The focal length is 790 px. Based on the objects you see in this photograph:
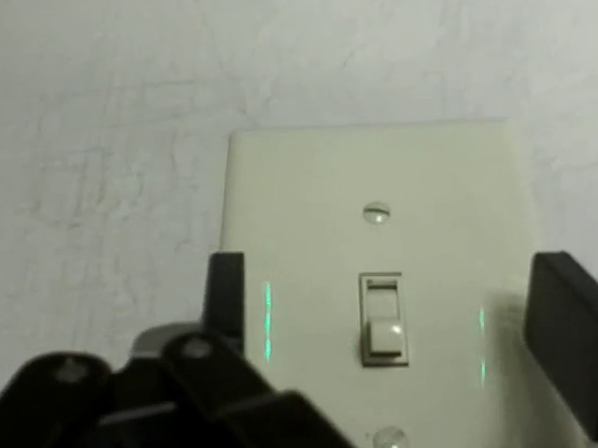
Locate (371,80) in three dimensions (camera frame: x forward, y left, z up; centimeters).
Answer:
(23.2, -2.1, 4.2)

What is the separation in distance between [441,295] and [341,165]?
46 millimetres

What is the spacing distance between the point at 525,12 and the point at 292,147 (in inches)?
3.38

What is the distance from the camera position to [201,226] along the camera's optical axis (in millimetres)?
209

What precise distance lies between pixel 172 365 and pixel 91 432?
16 millimetres

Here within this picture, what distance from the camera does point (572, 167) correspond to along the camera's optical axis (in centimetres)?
21.0

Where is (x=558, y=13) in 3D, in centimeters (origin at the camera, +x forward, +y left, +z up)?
(24.1, -7.8, 6.4)

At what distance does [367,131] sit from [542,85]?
52 mm

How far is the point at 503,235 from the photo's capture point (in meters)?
0.198

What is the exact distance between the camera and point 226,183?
21.5 centimetres

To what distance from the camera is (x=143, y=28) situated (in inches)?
9.94

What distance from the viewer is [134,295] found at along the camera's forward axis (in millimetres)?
199

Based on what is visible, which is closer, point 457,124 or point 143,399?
point 143,399

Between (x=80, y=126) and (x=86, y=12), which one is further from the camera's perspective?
(x=86, y=12)

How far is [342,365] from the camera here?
7.11 inches

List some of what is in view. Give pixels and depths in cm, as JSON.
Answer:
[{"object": "toggle light switch", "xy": [383, 322], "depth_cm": 18.0}, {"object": "wall", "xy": [114, 43], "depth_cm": 25.0}]

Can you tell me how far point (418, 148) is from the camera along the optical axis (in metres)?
0.214
